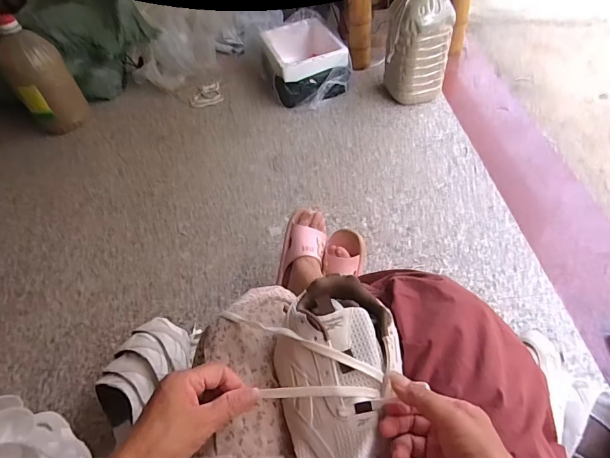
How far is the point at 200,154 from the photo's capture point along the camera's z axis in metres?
1.317

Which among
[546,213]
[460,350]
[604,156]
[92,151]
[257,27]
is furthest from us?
[257,27]

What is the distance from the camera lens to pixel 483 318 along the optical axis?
0.423 metres

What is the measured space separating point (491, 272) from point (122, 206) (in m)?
1.043

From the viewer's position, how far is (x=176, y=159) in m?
1.313

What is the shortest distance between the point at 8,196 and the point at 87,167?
0.807ft

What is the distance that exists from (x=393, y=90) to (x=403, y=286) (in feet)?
3.618

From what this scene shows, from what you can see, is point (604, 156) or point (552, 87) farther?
point (552, 87)

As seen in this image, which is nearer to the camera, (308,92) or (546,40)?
(308,92)

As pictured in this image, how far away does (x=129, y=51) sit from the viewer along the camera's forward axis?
159.5 centimetres

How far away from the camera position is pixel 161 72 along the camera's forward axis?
163.1cm

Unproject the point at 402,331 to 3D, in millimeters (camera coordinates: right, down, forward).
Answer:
(101, 107, 414)

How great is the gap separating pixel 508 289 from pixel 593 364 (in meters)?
0.204

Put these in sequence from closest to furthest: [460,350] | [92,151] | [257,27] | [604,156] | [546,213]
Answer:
[460,350], [546,213], [604,156], [92,151], [257,27]

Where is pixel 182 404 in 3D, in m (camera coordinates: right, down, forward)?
(-0.102, 0.145, 0.326)

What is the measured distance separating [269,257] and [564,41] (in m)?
1.554

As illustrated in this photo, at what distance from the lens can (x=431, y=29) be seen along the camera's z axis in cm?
120.5

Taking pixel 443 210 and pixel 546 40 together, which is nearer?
pixel 443 210

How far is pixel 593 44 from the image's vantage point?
1.592m

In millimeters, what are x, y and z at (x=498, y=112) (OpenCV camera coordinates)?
(639, -385, 1313)

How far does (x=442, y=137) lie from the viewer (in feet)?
4.143

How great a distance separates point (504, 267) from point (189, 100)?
4.110ft

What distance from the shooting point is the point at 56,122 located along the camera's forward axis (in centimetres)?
143.3
